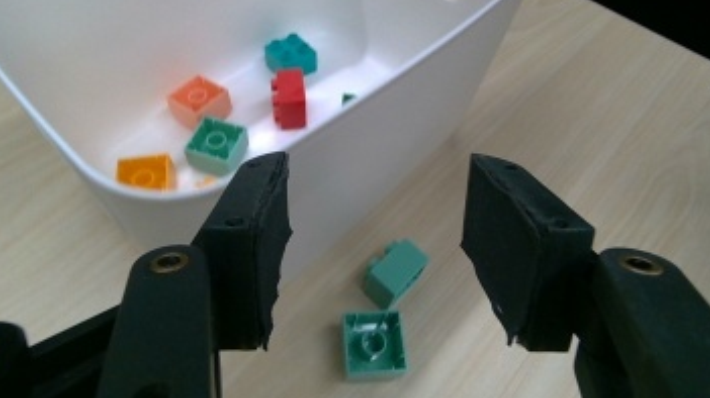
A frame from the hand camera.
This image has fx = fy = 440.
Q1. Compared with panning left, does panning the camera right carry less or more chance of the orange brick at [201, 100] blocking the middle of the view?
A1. less

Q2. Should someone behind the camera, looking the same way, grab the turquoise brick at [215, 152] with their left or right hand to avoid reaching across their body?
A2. left

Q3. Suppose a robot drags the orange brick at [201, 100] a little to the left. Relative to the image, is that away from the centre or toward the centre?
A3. away from the centre

